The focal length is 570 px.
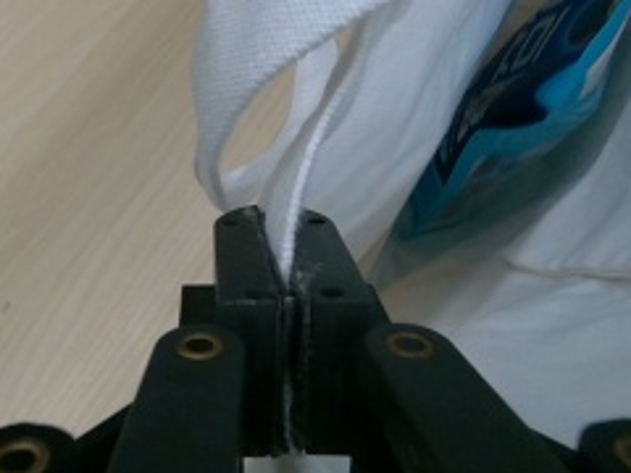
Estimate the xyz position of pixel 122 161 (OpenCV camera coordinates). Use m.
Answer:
(-0.148, -0.057, 0.418)

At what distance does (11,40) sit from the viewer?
43.6cm

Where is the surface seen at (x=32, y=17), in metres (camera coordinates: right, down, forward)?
(-0.237, -0.186, 0.443)

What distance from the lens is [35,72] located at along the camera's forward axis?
430mm

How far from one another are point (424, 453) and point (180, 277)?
36.0 cm

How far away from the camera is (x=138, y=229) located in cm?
40.6

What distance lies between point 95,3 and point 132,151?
142 mm

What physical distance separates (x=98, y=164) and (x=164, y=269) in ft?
0.323

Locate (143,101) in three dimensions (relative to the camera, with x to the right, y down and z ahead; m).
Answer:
(-0.136, -0.107, 0.433)

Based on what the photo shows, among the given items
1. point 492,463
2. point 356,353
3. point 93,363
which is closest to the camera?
point 492,463

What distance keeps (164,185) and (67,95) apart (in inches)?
4.43

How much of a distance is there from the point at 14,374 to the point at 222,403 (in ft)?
1.238

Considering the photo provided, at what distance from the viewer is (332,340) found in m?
0.082

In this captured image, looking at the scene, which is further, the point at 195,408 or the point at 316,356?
the point at 316,356

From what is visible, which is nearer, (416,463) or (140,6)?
(416,463)

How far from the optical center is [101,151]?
0.419m

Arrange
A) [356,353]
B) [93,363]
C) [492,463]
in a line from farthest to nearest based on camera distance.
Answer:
1. [93,363]
2. [356,353]
3. [492,463]

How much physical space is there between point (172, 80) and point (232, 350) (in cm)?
40.8

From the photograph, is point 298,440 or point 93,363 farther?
point 93,363

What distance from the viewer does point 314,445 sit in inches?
3.29

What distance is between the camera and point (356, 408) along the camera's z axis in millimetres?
80

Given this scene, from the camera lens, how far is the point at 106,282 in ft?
1.294

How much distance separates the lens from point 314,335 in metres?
0.081
